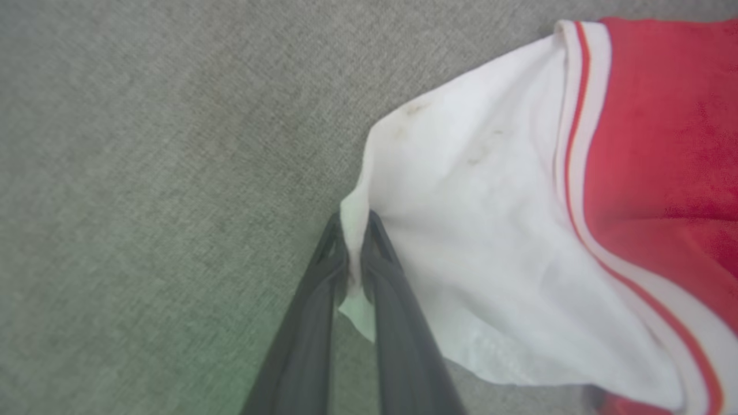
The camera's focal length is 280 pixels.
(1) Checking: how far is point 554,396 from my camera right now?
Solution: Looks like 11.0 cm.
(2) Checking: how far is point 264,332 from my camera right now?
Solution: Looks like 9.3 cm.
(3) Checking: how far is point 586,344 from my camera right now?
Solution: Looks like 10.1 cm.
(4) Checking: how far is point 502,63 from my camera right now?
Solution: Looks like 9.5 cm.
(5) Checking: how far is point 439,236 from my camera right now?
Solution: Looks like 9.4 cm.
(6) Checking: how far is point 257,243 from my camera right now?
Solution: Looks like 9.1 cm.
